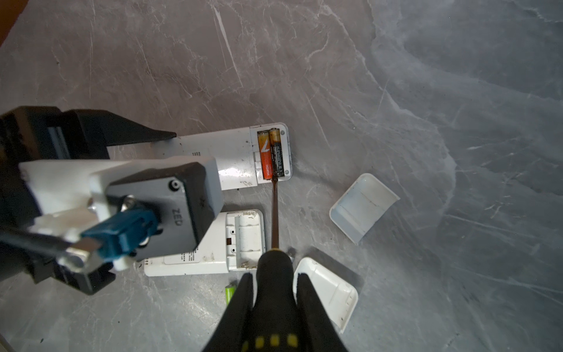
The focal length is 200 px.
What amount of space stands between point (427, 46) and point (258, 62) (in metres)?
0.186

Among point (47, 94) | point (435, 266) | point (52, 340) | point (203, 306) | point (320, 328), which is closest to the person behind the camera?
point (320, 328)

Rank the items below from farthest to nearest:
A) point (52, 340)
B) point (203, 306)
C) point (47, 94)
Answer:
point (47, 94), point (52, 340), point (203, 306)

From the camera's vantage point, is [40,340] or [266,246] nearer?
[266,246]

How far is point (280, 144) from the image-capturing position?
0.190 meters

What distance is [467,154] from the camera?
0.181 m

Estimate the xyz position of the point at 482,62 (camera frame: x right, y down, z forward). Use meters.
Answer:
(0.205, -0.100, 0.195)

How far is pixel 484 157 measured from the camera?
17.8 cm

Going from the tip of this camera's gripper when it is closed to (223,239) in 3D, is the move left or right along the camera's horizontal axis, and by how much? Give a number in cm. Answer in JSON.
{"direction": "left", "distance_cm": 4.8}

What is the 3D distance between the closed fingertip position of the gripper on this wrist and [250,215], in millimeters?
108

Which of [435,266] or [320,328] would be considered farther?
[435,266]

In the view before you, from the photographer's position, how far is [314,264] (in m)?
0.184

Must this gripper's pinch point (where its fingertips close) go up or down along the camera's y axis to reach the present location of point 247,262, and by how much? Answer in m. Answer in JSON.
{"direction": "down", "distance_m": 0.034}

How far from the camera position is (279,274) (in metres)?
0.082

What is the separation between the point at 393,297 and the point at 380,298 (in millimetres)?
10

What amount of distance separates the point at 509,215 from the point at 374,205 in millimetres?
106

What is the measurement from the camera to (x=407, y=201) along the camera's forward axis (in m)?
0.183

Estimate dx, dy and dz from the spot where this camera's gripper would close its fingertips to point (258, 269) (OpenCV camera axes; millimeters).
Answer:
(-7, -8, -5)

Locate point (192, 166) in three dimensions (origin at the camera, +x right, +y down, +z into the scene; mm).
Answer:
(-36, -2, 86)

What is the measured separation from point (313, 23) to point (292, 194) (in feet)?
0.644

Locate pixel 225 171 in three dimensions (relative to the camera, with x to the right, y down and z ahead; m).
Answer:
(-0.047, 0.001, 0.190)

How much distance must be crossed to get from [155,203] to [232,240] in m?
0.130

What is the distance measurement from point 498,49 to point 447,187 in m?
0.142

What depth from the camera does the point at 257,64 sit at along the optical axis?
9.66 inches

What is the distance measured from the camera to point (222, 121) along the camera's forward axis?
9.39 inches

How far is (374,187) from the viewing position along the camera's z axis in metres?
0.189

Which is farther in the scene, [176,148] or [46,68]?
[46,68]
